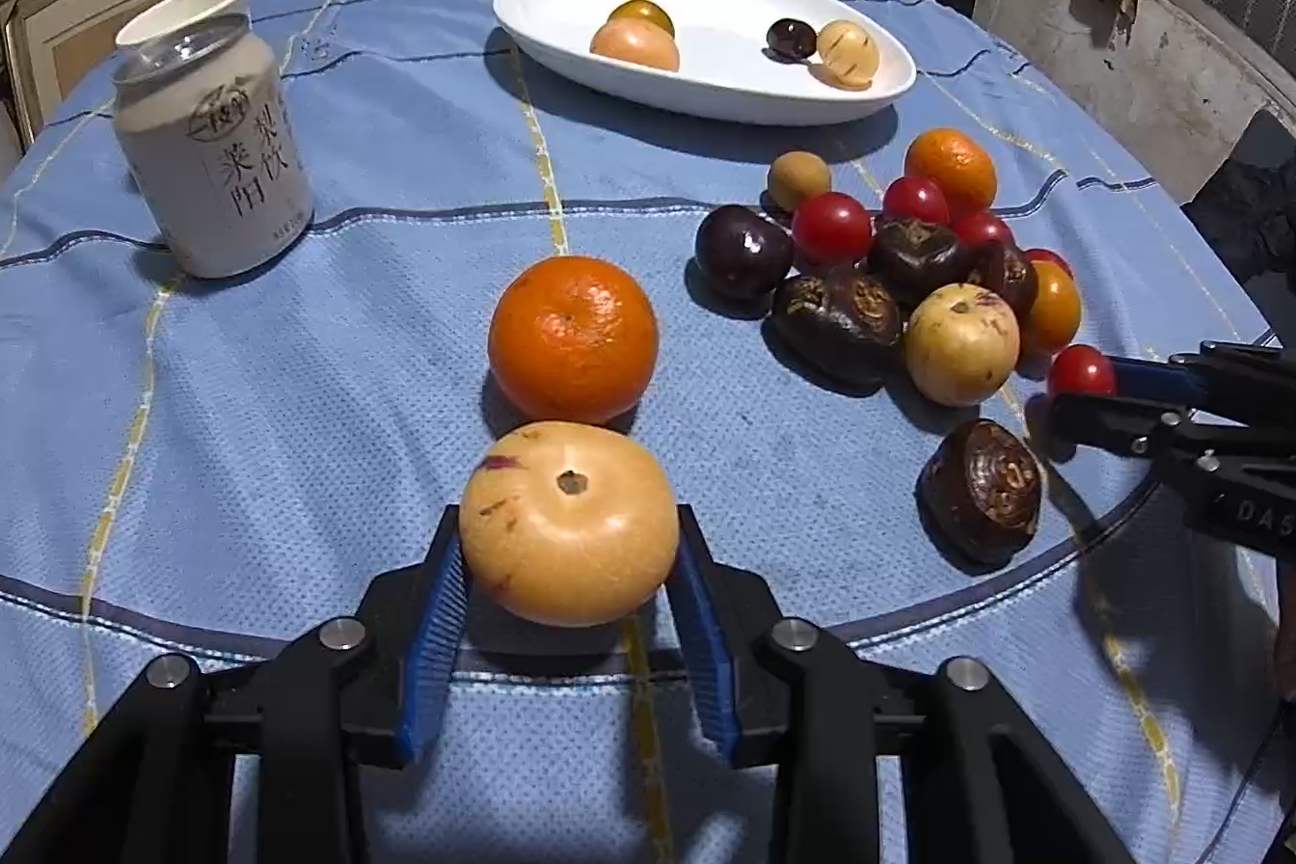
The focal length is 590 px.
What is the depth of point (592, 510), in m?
0.101
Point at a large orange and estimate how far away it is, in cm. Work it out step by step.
Location: (572, 331)
Endpoints: (489, 332), (657, 346)
Size in pixels = √((657 − 489)² + (346 − 332)²) = 169 px
Actual size ≈ 4.3 cm
Distance from the camera = focal length × actual size / size in pixels = 590 × 4.3 / 169 = 15.0 cm
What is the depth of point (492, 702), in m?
0.122
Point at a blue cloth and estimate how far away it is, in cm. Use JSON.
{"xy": [127, 462], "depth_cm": 15.3}
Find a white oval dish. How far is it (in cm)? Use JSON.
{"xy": [721, 9], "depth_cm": 36.7}
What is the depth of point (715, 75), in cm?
29.5
